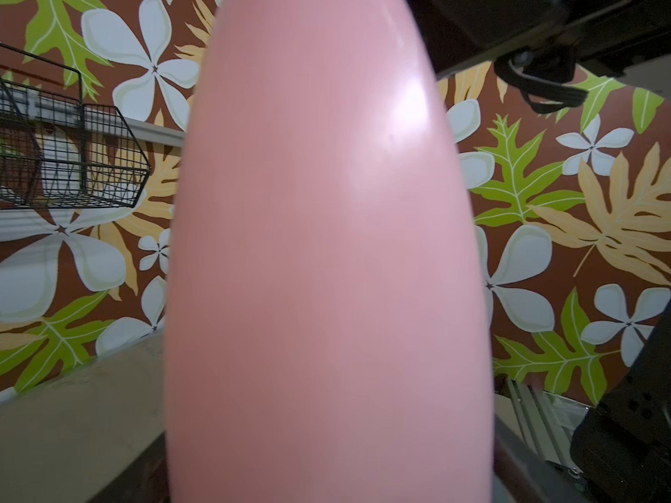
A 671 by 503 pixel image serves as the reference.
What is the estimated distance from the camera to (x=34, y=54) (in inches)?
14.60

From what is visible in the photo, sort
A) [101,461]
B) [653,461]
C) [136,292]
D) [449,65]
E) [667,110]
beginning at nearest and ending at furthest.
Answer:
[449,65] → [653,461] → [101,461] → [667,110] → [136,292]

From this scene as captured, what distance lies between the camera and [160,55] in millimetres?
534

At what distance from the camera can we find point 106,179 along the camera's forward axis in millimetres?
474

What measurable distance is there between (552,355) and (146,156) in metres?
0.89

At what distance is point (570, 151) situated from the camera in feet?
1.63

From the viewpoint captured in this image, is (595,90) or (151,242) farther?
(151,242)

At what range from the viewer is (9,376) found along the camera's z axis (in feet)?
1.40

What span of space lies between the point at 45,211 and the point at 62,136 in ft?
0.36

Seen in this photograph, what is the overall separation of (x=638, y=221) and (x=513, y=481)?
644 millimetres

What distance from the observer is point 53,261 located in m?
0.45

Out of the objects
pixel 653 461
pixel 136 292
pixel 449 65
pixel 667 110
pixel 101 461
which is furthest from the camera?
pixel 136 292

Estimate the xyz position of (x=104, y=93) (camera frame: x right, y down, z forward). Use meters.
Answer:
(-0.381, -0.245, 0.464)

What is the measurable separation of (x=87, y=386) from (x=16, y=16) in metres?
0.49

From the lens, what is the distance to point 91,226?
488 mm

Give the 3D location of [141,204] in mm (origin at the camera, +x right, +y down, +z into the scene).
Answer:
(-384, -88, 561)

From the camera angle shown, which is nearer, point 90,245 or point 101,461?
point 101,461

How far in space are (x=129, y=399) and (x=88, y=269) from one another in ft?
0.74

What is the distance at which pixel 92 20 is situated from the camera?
432mm

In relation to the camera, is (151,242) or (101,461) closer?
(101,461)

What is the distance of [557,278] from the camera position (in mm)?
538

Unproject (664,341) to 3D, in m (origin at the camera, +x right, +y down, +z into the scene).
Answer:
(0.322, 0.083, 0.273)

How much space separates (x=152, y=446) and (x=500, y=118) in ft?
2.12
